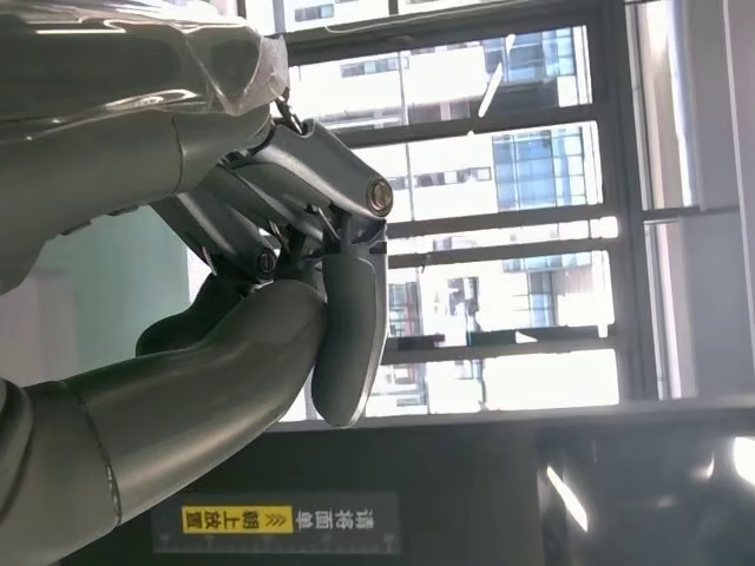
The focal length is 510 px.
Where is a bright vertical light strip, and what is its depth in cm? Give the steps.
Position in the image: (566, 494)
Edge pixels: (547, 467), (586, 526)
Apparent size = sqrt((586 - 547)^2 + (526 - 467)^2) = 71 px
Real size: about 4.8 cm
Depth = focal length * real size / apparent size = 510 * 4.8 / 71 = 34.5 cm
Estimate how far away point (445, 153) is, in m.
2.158
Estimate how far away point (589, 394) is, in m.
2.011
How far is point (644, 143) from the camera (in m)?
1.907
